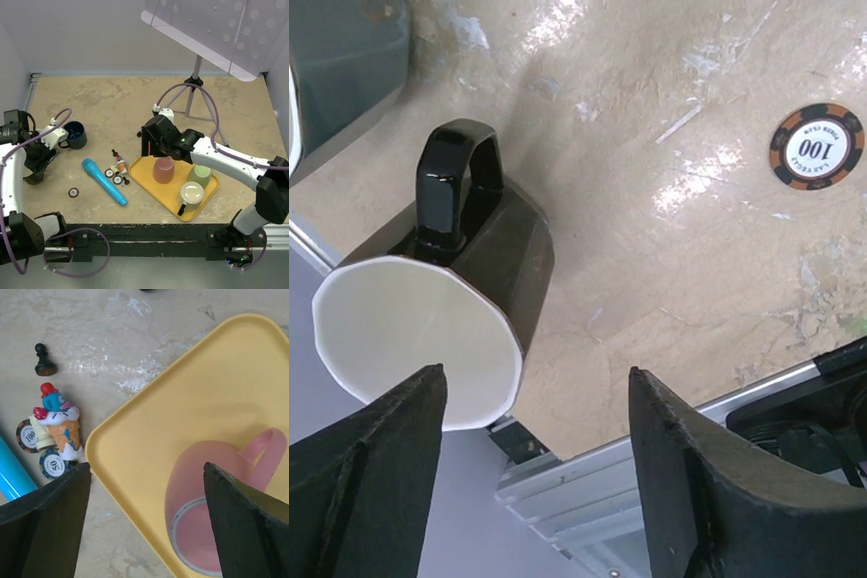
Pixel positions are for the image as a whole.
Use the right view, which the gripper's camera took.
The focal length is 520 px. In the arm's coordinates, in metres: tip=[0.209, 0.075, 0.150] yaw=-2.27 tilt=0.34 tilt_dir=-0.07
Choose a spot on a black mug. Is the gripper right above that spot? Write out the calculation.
Black mug: at (455, 289)
Spot straight below the gripper: (603, 194)
Offset right in the image ≈ -0.037 m
Offset up in the image ≈ 0.005 m (measured in the arm's xy plane; from this camera angle, the point appears below the landing spot)
Image right, in the arm's axes = (cos(yaw), sin(yaw)) = (cos(-2.27), sin(-2.27)) = (-0.644, -0.765)
Image up, in the arm's axes = (-sin(yaw), cos(yaw)) = (0.765, -0.644)
Move = offset right × image right + offset up × image up = -0.037 × (-0.644, -0.765) + 0.005 × (0.765, -0.644) = (0.028, 0.025) m
New position = tip + move = (0.209, 0.075) + (0.028, 0.025) = (0.237, 0.100) m
Distance to move = √(0.028² + 0.025²) = 0.038 m
Lined up (within 0.02 m)? 0.038 ≥ 0.02, so no
